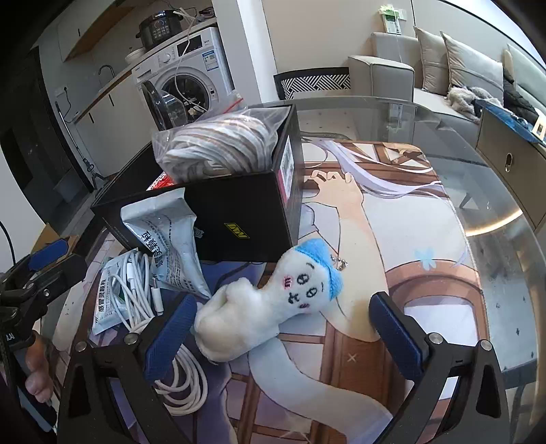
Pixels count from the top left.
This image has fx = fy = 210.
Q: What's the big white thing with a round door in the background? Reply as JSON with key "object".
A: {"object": "washing machine"}
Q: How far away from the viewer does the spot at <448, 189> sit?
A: Approximately 0.166 metres.
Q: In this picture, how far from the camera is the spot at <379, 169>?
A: Approximately 0.199 metres.
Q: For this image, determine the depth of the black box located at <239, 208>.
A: Approximately 0.110 metres.
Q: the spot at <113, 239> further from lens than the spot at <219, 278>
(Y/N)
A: Y.
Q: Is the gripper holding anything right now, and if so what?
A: No, the jaws are open and nothing is gripped between them.
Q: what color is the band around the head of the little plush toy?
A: The band is light blue.
